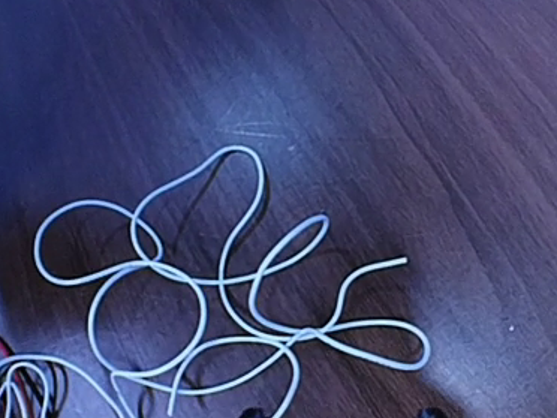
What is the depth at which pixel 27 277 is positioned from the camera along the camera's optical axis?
0.227 metres

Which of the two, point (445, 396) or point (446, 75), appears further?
point (446, 75)

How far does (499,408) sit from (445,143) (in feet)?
0.351

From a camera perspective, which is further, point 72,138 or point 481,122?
point 72,138

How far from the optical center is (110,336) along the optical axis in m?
0.209

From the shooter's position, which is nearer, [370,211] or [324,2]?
[370,211]

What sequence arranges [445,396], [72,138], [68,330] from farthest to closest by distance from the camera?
[72,138] > [68,330] > [445,396]

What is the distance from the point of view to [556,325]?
0.551 ft

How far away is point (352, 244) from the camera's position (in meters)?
0.196

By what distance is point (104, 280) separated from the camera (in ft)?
0.711

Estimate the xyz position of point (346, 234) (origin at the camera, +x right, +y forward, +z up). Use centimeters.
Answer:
(2.6, 19.7, -1.0)

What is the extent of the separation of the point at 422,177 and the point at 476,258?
0.039m

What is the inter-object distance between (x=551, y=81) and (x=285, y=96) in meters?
0.118

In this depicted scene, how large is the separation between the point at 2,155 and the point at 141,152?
9.2 cm

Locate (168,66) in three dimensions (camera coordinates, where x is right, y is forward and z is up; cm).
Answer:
(-5.5, 23.9, 6.9)

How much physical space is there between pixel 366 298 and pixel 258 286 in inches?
1.67

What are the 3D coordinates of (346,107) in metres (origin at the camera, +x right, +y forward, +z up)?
(0.029, 0.211, 0.043)

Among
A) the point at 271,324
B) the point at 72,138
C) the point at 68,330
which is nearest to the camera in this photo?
the point at 271,324

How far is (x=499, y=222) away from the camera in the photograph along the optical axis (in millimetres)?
183

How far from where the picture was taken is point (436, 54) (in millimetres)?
208

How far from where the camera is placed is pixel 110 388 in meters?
0.203

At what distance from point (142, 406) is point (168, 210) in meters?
0.085

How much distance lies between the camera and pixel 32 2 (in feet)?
0.923
